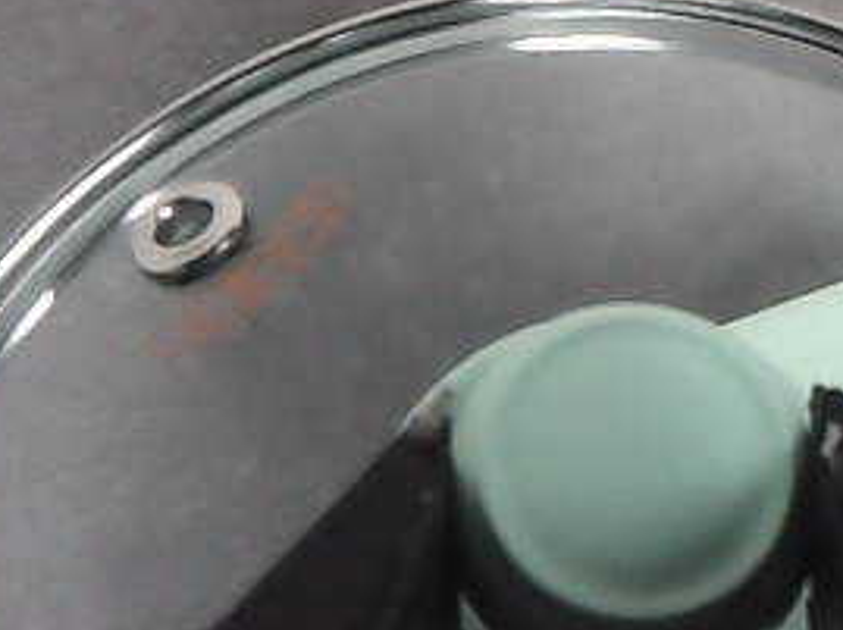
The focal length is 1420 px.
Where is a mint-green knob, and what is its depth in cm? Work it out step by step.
Position in the image: (625, 434)
Edges: (459, 496), (794, 496)
Apparent size = 794 − 459 = 335 px
Physical size ≈ 2.6 cm
Distance from the camera = focal length × physical size / apparent size = 1420 × 2.6 / 335 = 11.0 cm
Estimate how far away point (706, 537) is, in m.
0.107
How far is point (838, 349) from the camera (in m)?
0.174
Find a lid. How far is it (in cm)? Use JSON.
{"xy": [208, 333], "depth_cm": 16.2}
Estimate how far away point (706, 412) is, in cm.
11.3
